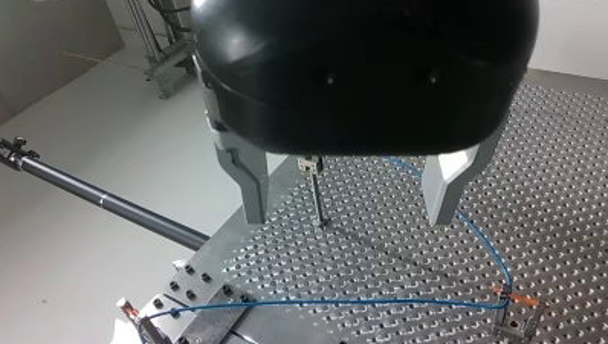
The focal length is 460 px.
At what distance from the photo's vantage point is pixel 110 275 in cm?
155.8

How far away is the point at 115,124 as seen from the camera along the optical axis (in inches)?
90.29

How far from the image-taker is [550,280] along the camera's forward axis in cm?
54.7

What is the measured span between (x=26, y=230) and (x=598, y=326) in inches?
74.62

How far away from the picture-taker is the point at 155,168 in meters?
1.99

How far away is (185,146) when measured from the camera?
81.82 inches

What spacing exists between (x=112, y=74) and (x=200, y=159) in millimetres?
1088

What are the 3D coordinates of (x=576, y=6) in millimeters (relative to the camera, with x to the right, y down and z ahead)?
(566, -343, 969)

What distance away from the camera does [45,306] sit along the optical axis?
4.921 feet

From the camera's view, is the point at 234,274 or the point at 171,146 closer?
the point at 234,274

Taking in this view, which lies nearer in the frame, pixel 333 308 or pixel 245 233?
pixel 333 308

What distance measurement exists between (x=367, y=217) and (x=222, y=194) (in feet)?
3.96

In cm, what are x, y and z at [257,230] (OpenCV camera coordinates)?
(-6.8, 8.5, 67.6)

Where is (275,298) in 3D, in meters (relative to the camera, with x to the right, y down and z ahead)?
(-0.036, 0.160, 0.581)

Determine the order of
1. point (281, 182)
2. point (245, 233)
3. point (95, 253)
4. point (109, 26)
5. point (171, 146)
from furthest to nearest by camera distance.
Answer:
point (109, 26) → point (171, 146) → point (95, 253) → point (281, 182) → point (245, 233)

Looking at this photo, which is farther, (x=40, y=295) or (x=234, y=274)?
(x=40, y=295)

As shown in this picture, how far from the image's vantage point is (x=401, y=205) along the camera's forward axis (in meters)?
0.67

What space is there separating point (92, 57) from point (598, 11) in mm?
2590

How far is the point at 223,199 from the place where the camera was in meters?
1.78

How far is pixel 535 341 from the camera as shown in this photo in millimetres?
494

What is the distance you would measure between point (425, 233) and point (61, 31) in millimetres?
2564

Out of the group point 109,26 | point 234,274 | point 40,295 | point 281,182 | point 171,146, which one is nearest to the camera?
point 234,274

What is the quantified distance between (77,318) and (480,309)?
132.4 cm
